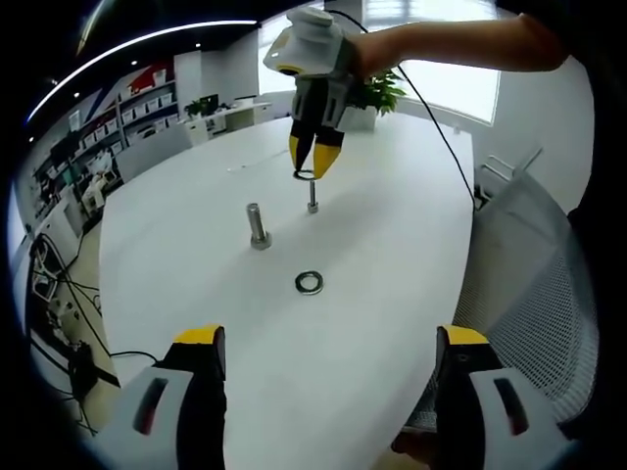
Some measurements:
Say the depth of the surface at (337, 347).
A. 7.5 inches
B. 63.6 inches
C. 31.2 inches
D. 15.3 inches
A.
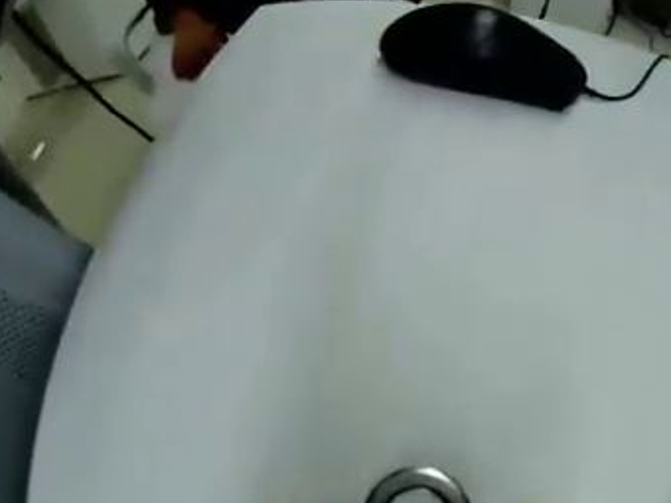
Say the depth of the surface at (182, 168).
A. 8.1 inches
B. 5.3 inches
A.
